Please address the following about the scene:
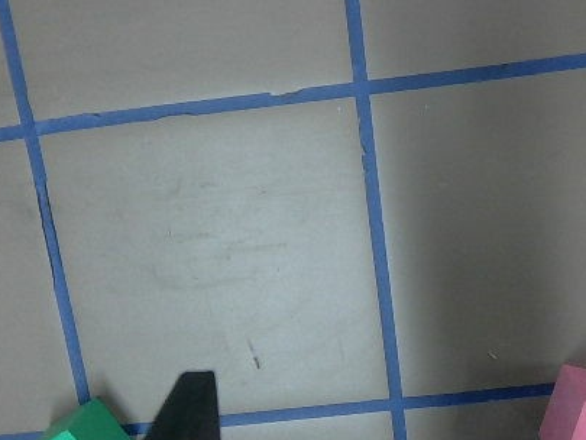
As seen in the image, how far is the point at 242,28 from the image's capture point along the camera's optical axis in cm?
46.7

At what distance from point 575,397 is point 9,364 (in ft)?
1.37

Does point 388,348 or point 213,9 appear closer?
point 213,9

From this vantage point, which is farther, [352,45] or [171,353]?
[171,353]

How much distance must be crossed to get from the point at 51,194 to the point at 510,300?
1.117 ft

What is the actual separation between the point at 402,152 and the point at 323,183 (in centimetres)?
6.0

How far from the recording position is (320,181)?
1.578 feet

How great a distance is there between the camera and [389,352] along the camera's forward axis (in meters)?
0.50

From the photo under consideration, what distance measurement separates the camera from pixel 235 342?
51.6 cm

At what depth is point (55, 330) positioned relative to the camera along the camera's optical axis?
0.53m

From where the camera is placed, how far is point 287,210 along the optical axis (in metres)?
0.49

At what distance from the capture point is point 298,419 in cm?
52.1

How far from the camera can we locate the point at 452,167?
1.528 ft

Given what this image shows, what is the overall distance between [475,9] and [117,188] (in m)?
0.28

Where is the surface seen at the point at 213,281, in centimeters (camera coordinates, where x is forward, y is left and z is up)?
(50.8, 5.8, -4.5)

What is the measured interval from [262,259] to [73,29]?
0.673 feet

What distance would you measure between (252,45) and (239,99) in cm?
3.8

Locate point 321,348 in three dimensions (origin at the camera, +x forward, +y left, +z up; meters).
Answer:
(0.507, -0.022, -0.096)

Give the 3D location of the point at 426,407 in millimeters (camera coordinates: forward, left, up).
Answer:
(505, -100, -142)

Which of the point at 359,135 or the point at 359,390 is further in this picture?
the point at 359,390

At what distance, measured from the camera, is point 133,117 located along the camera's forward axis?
49.1 centimetres
